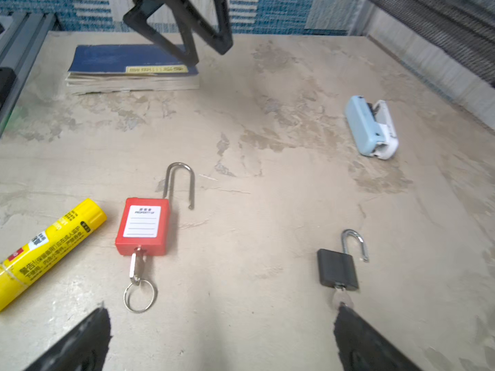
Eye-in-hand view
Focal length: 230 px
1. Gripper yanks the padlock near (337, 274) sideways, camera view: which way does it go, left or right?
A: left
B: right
A
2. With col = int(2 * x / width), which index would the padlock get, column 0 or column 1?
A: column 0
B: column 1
B
